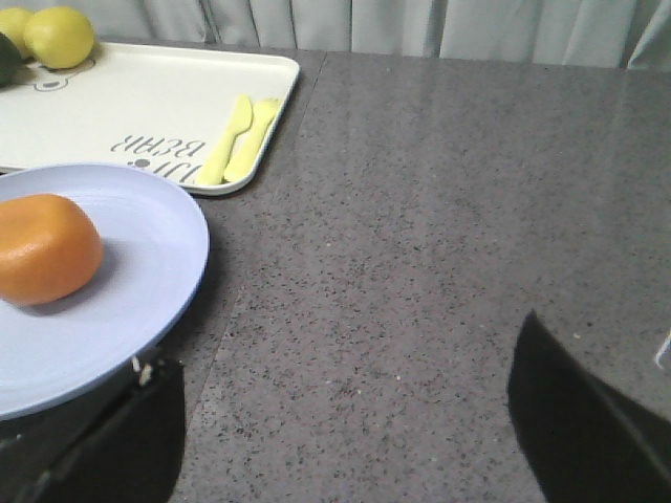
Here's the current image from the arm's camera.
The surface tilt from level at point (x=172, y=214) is 45 deg.
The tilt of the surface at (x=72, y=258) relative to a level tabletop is 78 deg.
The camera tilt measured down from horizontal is 44 deg.
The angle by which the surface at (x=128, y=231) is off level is 12 deg.
